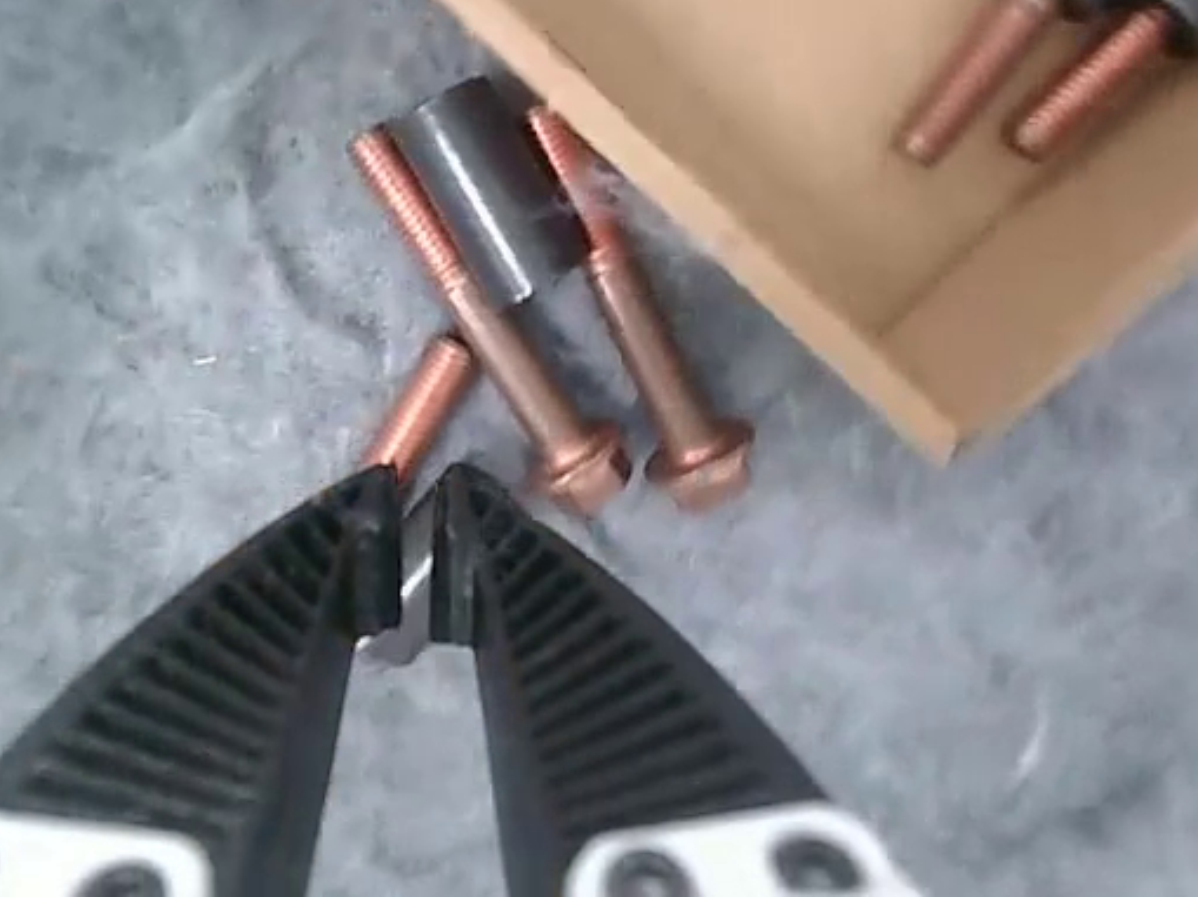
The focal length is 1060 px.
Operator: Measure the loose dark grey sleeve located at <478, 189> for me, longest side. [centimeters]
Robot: 3.6 centimeters
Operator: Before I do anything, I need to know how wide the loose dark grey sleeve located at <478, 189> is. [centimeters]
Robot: 2.0 centimeters
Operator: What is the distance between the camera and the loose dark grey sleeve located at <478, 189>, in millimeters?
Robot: 172 millimeters
